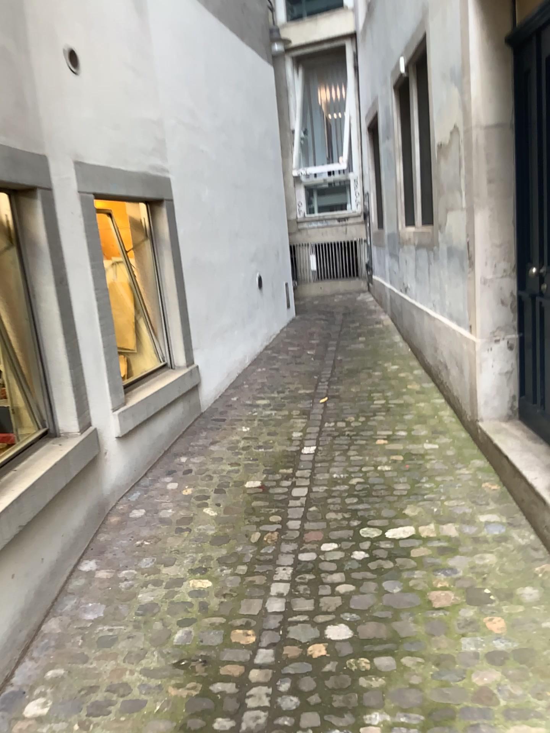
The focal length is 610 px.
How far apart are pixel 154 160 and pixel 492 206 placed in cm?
212

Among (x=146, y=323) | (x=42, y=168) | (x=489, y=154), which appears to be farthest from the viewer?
(x=146, y=323)

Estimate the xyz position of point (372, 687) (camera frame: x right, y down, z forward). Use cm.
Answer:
(32, 106, 197)

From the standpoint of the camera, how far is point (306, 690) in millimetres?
1987

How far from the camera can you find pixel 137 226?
414cm

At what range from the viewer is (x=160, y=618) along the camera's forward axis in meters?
2.38

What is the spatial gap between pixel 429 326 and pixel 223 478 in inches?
80.9

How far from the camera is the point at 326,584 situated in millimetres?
2488

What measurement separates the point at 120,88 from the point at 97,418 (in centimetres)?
193

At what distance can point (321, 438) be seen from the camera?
3885 millimetres

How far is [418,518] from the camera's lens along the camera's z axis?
2.87m

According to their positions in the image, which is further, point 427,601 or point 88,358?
point 88,358

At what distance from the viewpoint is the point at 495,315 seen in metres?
3.37

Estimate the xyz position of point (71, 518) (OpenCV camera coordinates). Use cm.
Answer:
(-93, 73, 279)

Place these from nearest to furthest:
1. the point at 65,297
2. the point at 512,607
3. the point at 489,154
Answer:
the point at 512,607
the point at 65,297
the point at 489,154

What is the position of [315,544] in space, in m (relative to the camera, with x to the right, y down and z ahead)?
(0.19, 0.85, 2.77)

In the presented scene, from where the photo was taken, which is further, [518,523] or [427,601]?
[518,523]

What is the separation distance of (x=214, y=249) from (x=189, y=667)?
3.43 m

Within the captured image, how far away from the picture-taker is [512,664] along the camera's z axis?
1.98 metres

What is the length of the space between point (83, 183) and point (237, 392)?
2.19 metres

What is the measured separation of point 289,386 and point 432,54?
8.34 feet

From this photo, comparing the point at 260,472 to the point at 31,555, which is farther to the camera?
the point at 260,472

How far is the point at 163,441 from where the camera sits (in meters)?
3.89
